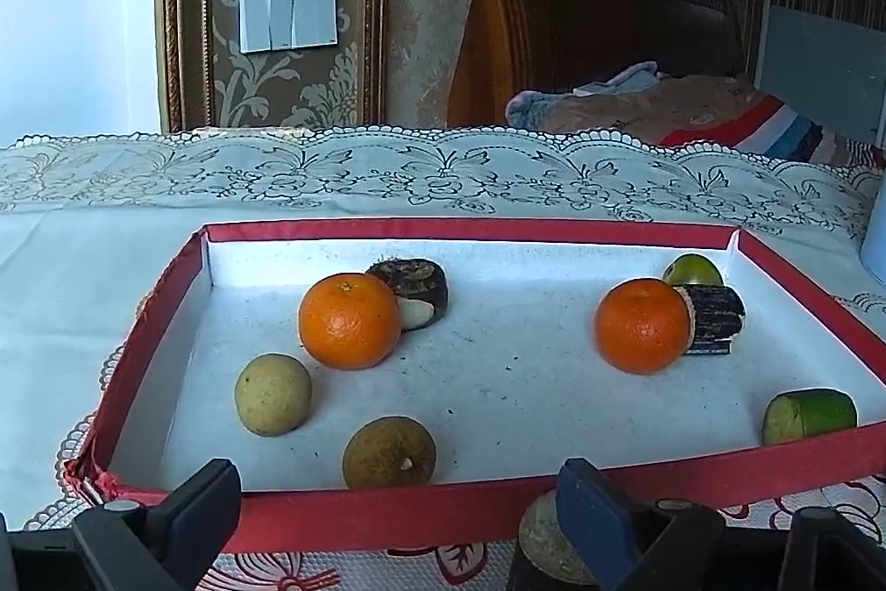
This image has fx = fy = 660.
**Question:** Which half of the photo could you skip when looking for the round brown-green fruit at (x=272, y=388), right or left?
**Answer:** right

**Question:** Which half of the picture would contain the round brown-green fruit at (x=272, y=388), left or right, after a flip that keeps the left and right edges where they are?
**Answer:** left

